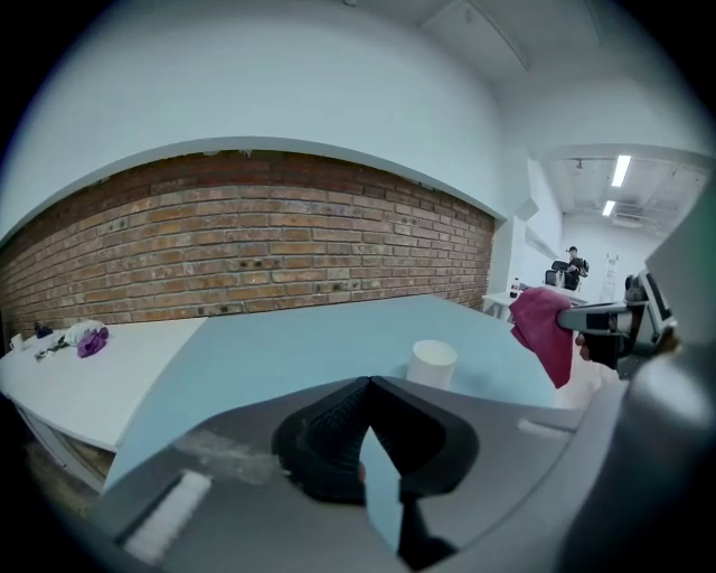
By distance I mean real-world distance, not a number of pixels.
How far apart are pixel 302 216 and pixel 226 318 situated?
52.1 cm

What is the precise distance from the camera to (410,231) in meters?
0.882

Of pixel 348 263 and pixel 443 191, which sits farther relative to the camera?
pixel 443 191

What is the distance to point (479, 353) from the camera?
409 mm

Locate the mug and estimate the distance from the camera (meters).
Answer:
[432,363], 0.257 meters

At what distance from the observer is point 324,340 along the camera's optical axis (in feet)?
1.581

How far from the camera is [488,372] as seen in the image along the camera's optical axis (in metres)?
0.329

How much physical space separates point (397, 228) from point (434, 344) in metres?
0.695

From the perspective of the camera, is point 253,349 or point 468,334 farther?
point 468,334

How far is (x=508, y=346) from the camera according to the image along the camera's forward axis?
1.395 ft

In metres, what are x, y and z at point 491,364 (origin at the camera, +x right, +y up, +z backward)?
(0.344, -0.196, -0.355)

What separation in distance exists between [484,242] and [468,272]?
347 millimetres

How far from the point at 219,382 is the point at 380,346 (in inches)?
16.11

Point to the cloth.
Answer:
(547, 331)

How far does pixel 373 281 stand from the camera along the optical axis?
85.6 centimetres

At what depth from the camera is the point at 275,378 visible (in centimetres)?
31.5

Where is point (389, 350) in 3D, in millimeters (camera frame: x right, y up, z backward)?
(80, -168, -442)

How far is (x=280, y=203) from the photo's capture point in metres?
0.601

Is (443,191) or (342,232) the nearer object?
(342,232)
